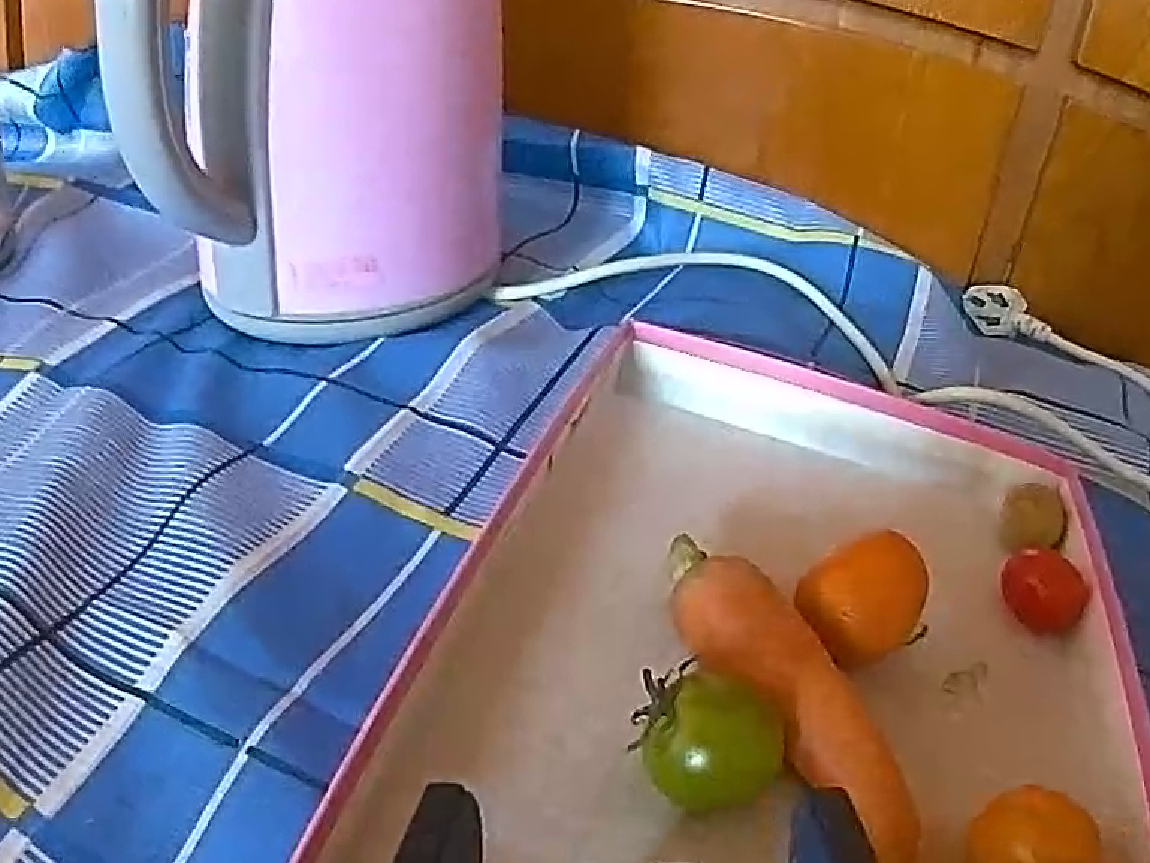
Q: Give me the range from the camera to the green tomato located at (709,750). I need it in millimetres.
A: 199
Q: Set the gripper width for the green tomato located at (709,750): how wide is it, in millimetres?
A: 33
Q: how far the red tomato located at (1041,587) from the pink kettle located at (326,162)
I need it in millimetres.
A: 301
